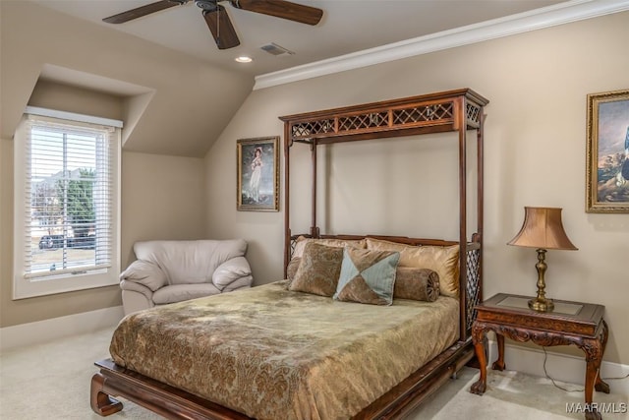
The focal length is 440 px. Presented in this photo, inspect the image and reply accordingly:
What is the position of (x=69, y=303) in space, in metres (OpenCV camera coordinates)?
(-2.56, 0.97, 4.55)

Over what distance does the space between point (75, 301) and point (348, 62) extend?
380cm

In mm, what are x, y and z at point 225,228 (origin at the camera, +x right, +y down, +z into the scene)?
(-1158, 243, 5684)

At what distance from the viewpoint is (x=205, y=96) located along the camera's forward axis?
5.06 meters

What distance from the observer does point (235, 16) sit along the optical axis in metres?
3.49

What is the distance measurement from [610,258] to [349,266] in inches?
75.0

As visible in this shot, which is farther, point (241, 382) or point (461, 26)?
point (461, 26)

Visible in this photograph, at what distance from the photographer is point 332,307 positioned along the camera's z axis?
10.3 feet

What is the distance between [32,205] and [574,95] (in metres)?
4.91

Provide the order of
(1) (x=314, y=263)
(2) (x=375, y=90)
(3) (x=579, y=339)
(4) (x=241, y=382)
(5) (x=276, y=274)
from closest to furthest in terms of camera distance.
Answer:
1. (4) (x=241, y=382)
2. (3) (x=579, y=339)
3. (1) (x=314, y=263)
4. (2) (x=375, y=90)
5. (5) (x=276, y=274)

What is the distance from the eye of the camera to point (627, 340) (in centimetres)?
314

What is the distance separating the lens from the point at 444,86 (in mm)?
3943

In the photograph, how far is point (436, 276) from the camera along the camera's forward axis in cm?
340

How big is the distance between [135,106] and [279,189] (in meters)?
1.85

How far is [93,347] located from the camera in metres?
4.11

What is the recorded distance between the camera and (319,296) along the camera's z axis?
3.51 m

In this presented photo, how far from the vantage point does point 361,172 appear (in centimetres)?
445

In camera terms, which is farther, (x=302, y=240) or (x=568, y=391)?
(x=302, y=240)

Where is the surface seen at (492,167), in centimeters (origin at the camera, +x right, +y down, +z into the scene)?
(151, -36, 369)

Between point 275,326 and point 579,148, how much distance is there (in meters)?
2.62

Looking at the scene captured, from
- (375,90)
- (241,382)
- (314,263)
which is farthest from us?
(375,90)

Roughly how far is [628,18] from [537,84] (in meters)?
0.70

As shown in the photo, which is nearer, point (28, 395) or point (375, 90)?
point (28, 395)
